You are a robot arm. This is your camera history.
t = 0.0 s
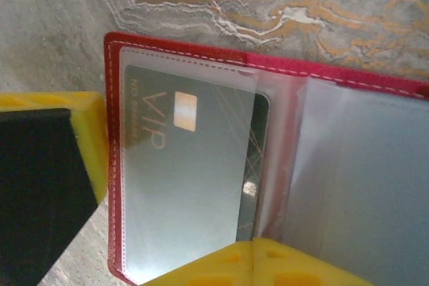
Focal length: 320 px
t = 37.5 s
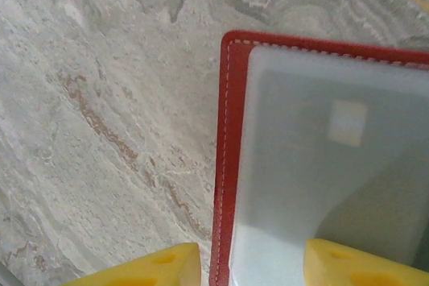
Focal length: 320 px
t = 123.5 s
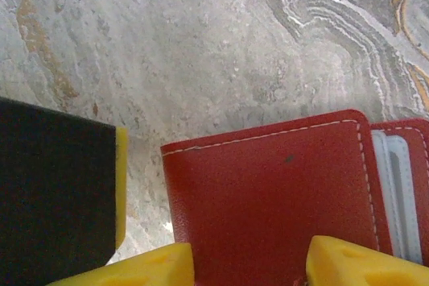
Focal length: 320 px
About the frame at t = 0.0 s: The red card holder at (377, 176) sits 4.3 cm from the gripper's fingertips.
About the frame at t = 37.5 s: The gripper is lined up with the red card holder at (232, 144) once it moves 0.7 cm left and 2.2 cm up.
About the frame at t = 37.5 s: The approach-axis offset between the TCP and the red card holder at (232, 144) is 2.9 cm.
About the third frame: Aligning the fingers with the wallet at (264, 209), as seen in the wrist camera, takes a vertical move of 1.3 cm up.
